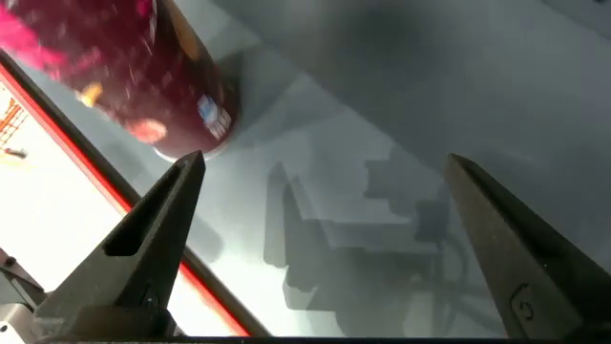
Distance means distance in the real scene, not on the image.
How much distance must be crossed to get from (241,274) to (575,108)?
26.3 centimetres

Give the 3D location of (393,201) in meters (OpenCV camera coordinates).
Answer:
(0.060, 0.020, 0.211)

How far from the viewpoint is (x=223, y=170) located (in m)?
0.22

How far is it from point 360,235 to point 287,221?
0.160 feet

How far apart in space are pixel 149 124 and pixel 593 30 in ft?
1.05

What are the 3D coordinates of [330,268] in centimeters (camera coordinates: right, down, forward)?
(1.7, 6.2, 20.0)

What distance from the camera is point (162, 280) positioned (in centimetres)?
8.6

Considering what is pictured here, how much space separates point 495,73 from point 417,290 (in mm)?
171

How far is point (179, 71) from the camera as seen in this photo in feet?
0.49

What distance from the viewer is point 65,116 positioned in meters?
0.24

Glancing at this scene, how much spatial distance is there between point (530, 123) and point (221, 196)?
22.5 cm

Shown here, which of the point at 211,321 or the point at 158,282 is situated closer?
the point at 158,282

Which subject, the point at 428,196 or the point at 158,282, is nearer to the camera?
the point at 158,282

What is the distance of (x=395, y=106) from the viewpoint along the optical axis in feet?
0.75

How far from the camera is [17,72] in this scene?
24.6 cm

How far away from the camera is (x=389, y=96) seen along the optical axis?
23.2 centimetres

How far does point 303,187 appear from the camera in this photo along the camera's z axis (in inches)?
8.48

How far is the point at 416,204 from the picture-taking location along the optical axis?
0.687ft

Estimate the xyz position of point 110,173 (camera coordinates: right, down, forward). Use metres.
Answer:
(-0.141, 0.001, 0.224)

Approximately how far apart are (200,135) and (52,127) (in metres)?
0.12
